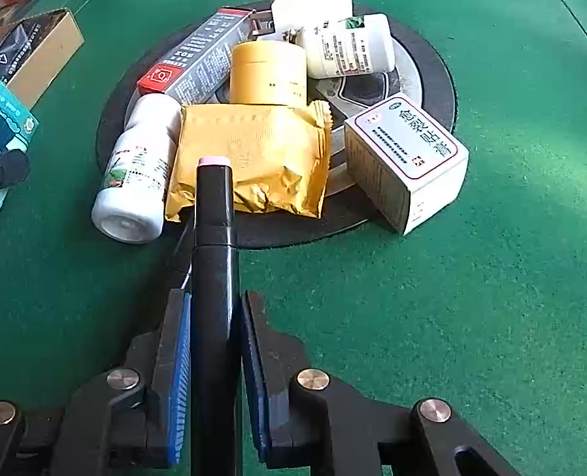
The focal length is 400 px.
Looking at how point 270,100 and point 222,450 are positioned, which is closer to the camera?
point 222,450

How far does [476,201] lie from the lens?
0.183 meters

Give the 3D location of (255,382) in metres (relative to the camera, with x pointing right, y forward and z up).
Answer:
(-0.007, 0.083, -0.031)

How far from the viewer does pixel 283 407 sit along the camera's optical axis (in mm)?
78

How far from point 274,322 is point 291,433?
9.3cm

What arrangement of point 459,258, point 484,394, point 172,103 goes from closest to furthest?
1. point 484,394
2. point 459,258
3. point 172,103

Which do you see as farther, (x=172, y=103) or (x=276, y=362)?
(x=172, y=103)

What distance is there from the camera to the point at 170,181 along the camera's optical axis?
0.179m

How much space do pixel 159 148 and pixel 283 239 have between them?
75 millimetres

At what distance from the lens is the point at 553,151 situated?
0.628 ft

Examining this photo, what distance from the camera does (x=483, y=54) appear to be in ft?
0.781

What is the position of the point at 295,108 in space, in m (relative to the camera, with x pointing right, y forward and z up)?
(0.002, 0.188, 0.063)

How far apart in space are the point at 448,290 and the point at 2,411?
0.530 feet

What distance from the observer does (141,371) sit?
8.2cm

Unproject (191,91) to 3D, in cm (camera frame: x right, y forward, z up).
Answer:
(-5.8, 21.9, 8.6)

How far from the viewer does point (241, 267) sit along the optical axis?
0.181 m

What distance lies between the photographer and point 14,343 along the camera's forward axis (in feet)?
0.554

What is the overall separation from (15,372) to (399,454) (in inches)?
7.26

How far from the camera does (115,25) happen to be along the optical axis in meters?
0.324

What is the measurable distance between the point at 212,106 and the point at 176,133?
0.026 meters

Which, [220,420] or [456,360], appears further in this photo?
[456,360]

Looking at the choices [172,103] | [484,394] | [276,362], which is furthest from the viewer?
[172,103]

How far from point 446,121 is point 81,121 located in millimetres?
245
